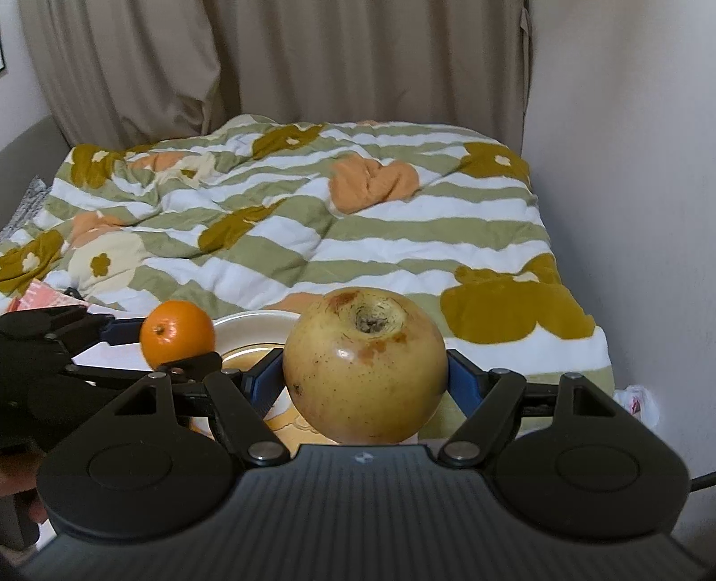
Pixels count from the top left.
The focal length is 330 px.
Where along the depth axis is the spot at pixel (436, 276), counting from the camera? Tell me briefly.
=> The camera is separated from the spot at pixel (436, 276) by 53.2 cm.
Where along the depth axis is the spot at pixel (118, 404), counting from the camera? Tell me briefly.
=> The camera is separated from the spot at pixel (118, 404) by 6.5 cm.
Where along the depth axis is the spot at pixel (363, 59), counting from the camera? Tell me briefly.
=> The camera is separated from the spot at pixel (363, 59) by 102.7 cm.
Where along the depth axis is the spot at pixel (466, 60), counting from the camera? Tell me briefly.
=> The camera is separated from the spot at pixel (466, 60) by 100.0 cm.
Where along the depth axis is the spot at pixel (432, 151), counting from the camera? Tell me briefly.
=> The camera is separated from the spot at pixel (432, 151) by 89.5 cm.
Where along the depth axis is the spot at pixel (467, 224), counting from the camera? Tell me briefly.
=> The camera is separated from the spot at pixel (467, 224) by 67.0 cm.
